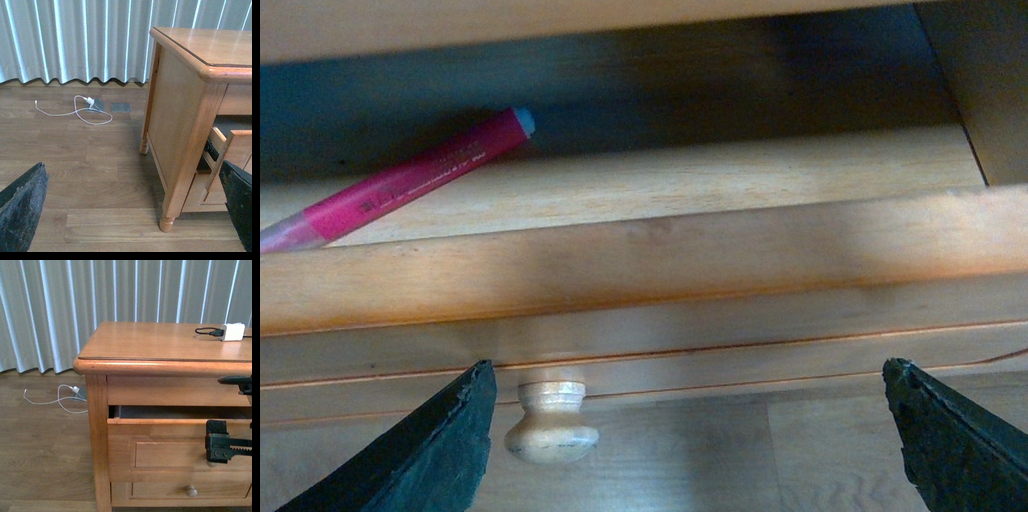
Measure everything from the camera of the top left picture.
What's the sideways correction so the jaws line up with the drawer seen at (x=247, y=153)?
About 8.5 inches right, I think.
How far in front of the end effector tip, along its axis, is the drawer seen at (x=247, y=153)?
7.7 inches ahead.
